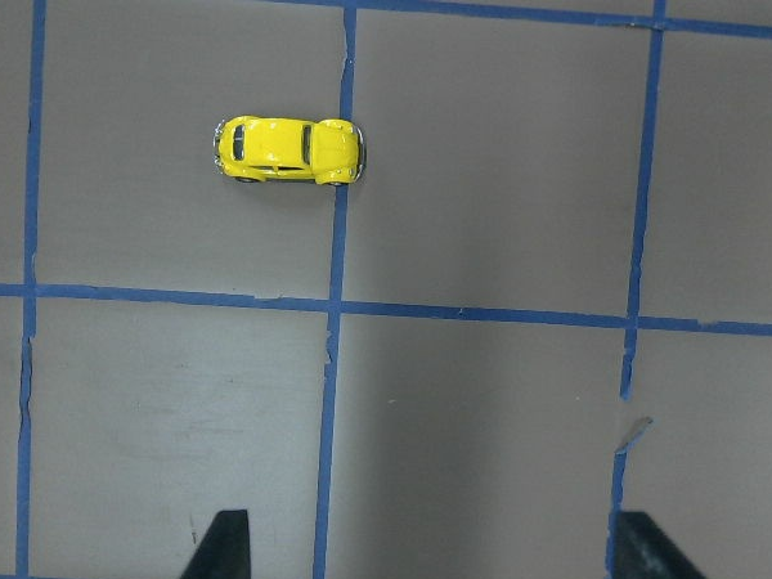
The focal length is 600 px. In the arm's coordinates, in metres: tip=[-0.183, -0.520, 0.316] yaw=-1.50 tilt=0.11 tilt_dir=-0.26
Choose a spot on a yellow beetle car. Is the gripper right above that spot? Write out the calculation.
Yellow beetle car: at (255, 148)
Going straight down, the gripper lands at: (385, 379)
Gap right in the picture ≈ -0.093 m
Gap up in the picture ≈ 0.177 m
Picture right, in the arm's axes = (cos(yaw), sin(yaw)) = (cos(-1.50), sin(-1.50)) = (0.071, -0.997)
Picture up, in the arm's axes = (-sin(yaw), cos(yaw)) = (0.997, 0.071)
Move = gap right × picture right + gap up × picture up = -0.093 × (0.071, -0.997) + 0.177 × (0.997, 0.071) = (0.170, 0.105) m
Goal = tip + move = (-0.183, -0.520) + (0.170, 0.105) = (-0.013, -0.415) m
Distance to move = √(0.170² + 0.105²) = 0.200 m
Lined up (within 0.02 m)? 0.200 ≥ 0.02, so no
